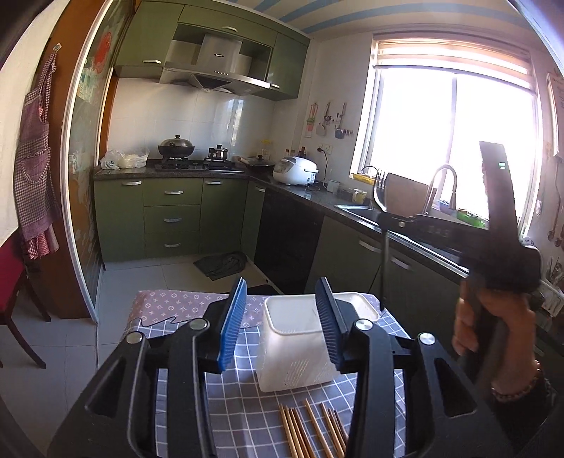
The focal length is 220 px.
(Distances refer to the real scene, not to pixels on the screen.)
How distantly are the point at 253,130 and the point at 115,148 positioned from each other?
143.6cm

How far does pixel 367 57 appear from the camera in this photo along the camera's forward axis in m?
1.287

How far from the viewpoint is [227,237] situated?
6.301 ft

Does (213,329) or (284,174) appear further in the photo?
(284,174)

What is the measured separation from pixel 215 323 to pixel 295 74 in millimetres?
2323

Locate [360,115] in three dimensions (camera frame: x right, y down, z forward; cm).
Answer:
(64.4, -92.5, 147.1)

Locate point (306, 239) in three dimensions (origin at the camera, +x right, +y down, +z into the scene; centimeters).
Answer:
(15.5, 5.1, 128.5)

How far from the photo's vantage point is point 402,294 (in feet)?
2.602

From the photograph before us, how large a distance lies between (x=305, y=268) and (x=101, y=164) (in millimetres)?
1699

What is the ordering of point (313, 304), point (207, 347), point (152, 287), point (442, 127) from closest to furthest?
point (207, 347), point (313, 304), point (442, 127), point (152, 287)

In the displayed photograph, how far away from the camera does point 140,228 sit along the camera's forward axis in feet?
4.622

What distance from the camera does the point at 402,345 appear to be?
6.7 centimetres

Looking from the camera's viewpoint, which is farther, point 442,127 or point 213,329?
point 442,127

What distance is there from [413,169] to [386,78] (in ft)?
2.745

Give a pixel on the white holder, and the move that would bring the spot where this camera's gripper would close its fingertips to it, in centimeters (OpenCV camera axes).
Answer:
[296, 337], offset (1.7, 7.7, 7.7)

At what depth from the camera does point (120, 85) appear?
1.193 metres

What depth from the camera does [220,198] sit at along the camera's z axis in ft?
5.632

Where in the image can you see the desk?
(247, 398)

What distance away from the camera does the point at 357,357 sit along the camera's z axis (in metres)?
0.063
